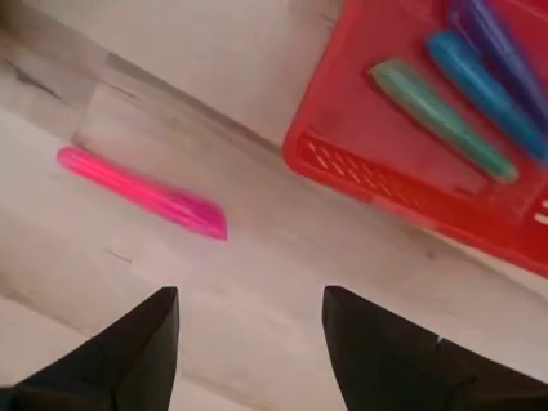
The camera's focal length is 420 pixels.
Q: From this vantage point, how far off is the pink marker at x=168, y=201 (centimetres)?
A: Estimated at 20.5 cm.
Q: Pick whichever of the red basket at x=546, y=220 and the green marker at x=400, y=81 is closer to the fingertips.
A: Looks like the green marker.
Q: How much lateral travel brings the tool tip in line with the pink marker at x=168, y=201 (centimetres)?
A: 3.4 cm to the left, approximately.
